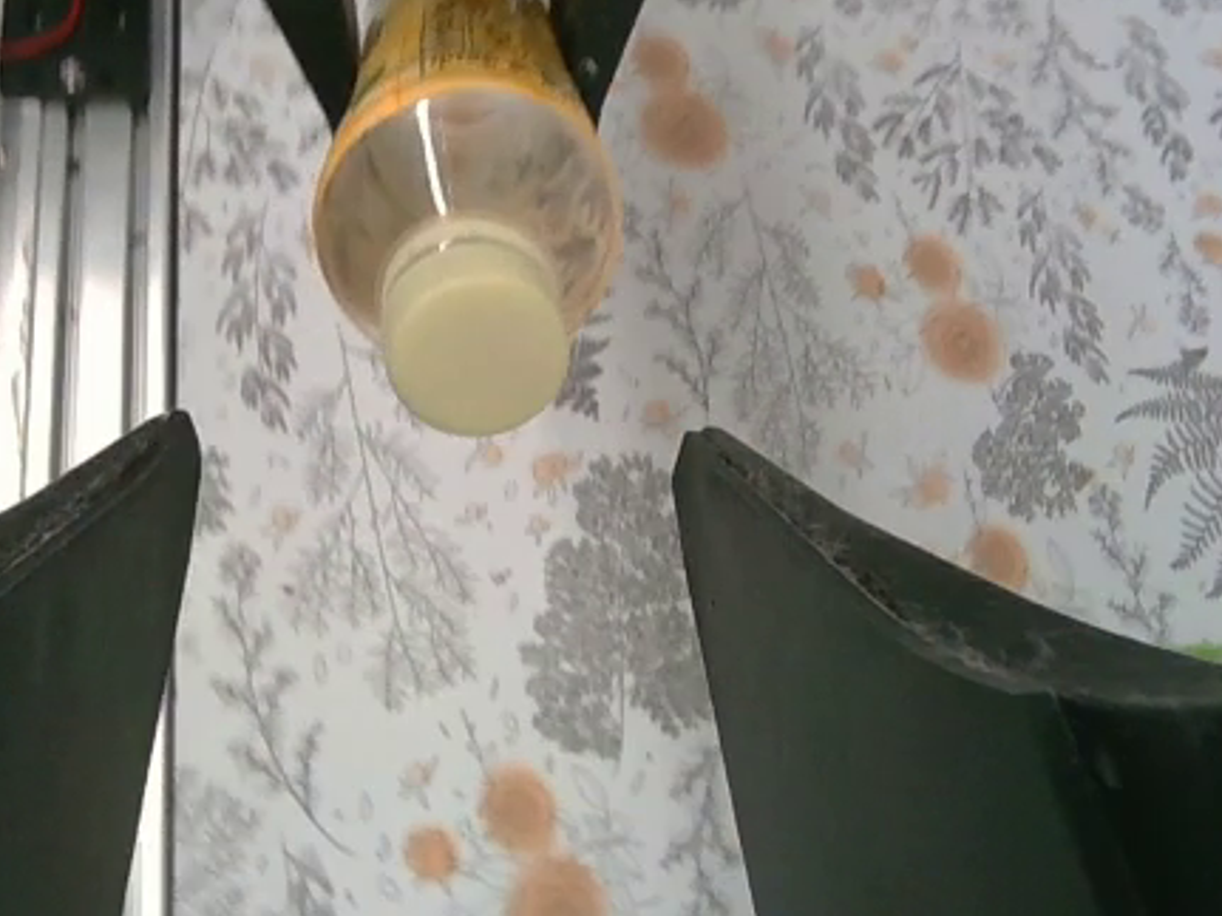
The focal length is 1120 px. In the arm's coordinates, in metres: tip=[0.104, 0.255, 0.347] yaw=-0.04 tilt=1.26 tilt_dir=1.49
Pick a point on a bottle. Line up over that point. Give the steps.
Bottle: pixel (472, 216)
Going straight down, the gripper lands at: (334, 657)
Gap right in the image ≈ 0.009 m
Gap up in the image ≈ 0.047 m
Image right, in the arm's axes = (cos(yaw), sin(yaw)) = (cos(-0.04), sin(-0.04)) = (0.999, -0.040)
Image up, in the arm's axes = (-sin(yaw), cos(yaw)) = (0.040, 0.999)
Move = gap right * image right + gap up * image up = 0.009 * (0.999, -0.040) + 0.047 * (0.040, 0.999) = (0.011, 0.047) m
Target = tip + move = (0.104, 0.255) + (0.011, 0.047) = (0.115, 0.302) m
Distance to move = sqrt(0.011^2 + 0.047^2) = 0.048 m
Lined up before moving (within 0.02 m)? 0.048 >= 0.02, so no
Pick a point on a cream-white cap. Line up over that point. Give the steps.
Cream-white cap: pixel (472, 316)
Going straight down, the gripper lands at: (334, 657)
Gap right in the image ≈ 0.007 m
Gap up in the image ≈ 0.025 m
Image right, in the arm's axes = (cos(yaw), sin(yaw)) = (cos(-0.04), sin(-0.04)) = (0.999, -0.040)
Image up, in the arm's axes = (-sin(yaw), cos(yaw)) = (0.040, 0.999)
Move = gap right * image right + gap up * image up = 0.007 * (0.999, -0.040) + 0.025 * (0.040, 0.999) = (0.008, 0.025) m
Target = tip + move = (0.104, 0.255) + (0.008, 0.025) = (0.112, 0.280) m
Distance to move = sqrt(0.008^2 + 0.025^2) = 0.026 m
Lined up before moving (within 0.02 m)? 0.026 >= 0.02, so no
